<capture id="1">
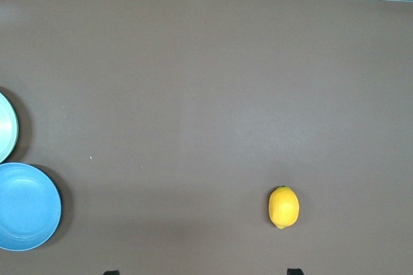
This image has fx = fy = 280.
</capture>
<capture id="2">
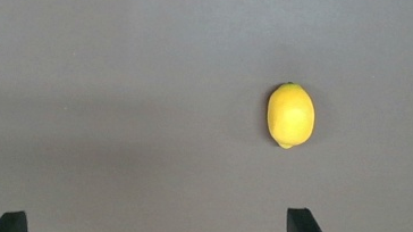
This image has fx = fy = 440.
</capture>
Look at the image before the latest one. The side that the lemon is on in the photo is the right.
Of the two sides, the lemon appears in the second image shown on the right.
